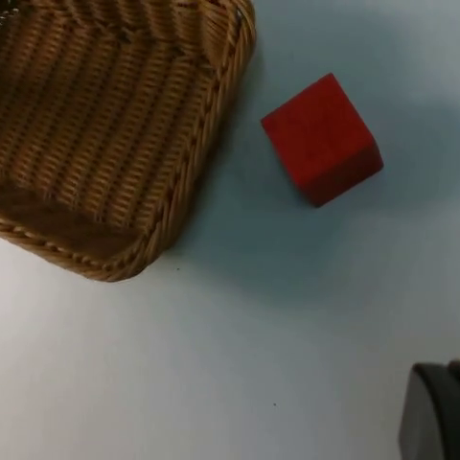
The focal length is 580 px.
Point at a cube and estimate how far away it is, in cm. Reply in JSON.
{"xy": [327, 149], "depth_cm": 32.0}
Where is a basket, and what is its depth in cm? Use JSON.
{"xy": [71, 115], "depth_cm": 44.8}
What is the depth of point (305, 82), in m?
0.389
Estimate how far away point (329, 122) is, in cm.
32.3
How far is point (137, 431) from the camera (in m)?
0.388
